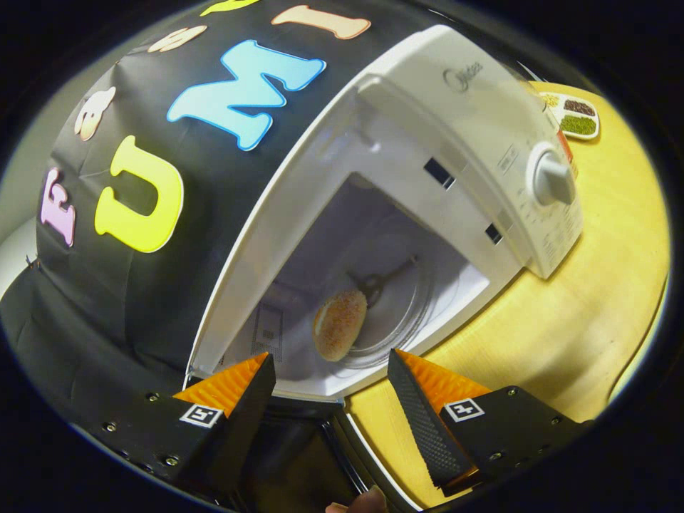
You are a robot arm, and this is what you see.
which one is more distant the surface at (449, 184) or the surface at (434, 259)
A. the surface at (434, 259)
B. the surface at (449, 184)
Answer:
A
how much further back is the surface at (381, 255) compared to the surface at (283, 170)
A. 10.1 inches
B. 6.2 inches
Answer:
A
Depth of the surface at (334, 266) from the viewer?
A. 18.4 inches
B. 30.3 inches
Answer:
A
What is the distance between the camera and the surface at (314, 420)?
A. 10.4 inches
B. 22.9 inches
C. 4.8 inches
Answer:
A
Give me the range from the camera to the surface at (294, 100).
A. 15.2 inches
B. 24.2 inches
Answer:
A
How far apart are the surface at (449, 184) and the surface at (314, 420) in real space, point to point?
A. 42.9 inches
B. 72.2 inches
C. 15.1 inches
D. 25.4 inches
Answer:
C
